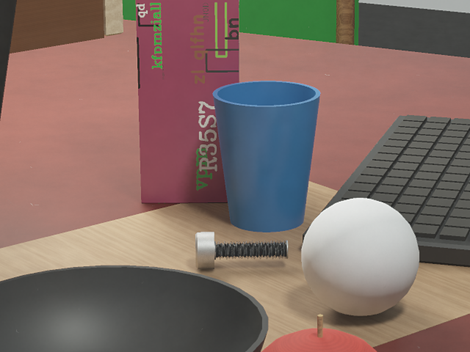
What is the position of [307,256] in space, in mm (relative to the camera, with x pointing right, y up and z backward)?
(40, -45, -880)

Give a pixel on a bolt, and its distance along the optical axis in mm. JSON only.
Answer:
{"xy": [244, 251], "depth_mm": 967}

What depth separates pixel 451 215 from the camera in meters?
1.014

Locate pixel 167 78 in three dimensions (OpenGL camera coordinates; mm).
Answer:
(-46, 67, -1073)

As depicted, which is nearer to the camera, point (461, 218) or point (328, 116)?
point (461, 218)

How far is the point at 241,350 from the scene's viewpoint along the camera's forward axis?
0.784 m

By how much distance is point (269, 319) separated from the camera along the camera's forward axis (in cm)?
89.4

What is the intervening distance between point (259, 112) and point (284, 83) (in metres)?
0.067

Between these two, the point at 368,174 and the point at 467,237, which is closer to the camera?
the point at 467,237

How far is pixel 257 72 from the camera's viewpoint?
58.31 inches

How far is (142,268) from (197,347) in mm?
56

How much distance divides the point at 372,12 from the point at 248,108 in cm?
472.0

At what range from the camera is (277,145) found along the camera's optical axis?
101.4 cm

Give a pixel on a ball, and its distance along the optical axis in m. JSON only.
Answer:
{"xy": [360, 257], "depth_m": 0.860}

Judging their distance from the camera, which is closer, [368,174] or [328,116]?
[368,174]

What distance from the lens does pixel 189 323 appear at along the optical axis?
824mm

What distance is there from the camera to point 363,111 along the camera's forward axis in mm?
1337

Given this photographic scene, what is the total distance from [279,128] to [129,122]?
0.324 meters

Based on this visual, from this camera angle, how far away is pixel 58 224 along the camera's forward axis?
1.058 meters
